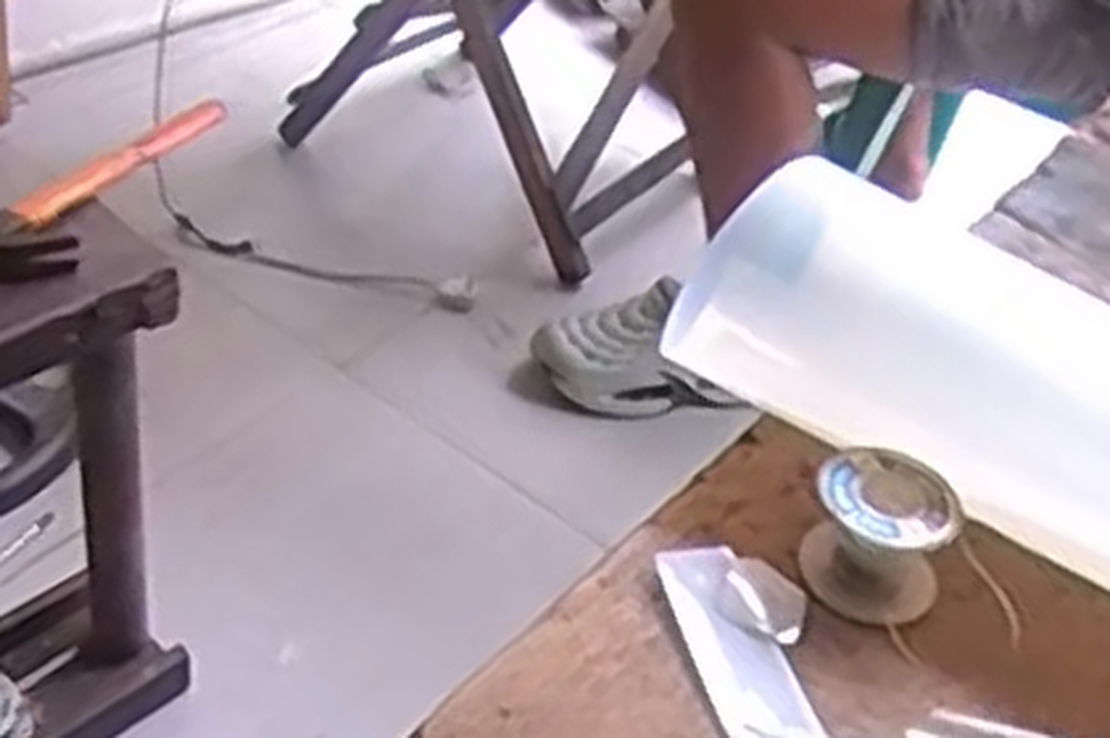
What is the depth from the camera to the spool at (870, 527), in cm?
57.3
